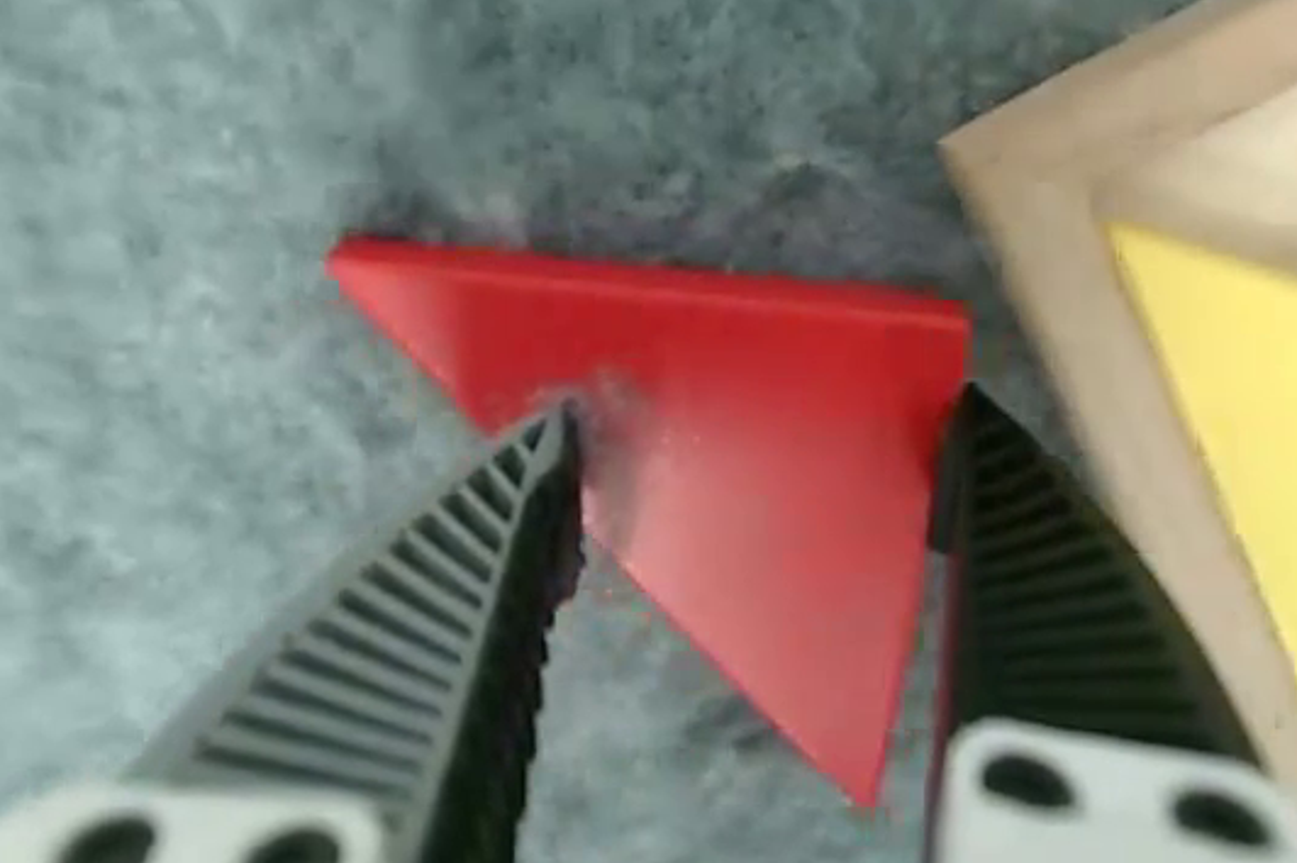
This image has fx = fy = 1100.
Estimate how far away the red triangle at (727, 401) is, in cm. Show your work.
True span ≈ 4.0 cm
Endpoints: (595, 534), (844, 285)
Apparent span = √((844 - 595)² + (534 - 285)²) = 352 px
Distance = focal length × true span / apparent span = 1100 × 4.0 / 352 = 12.5 cm
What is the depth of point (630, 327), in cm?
11.7
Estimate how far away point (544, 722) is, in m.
0.135
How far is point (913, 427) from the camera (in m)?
0.122
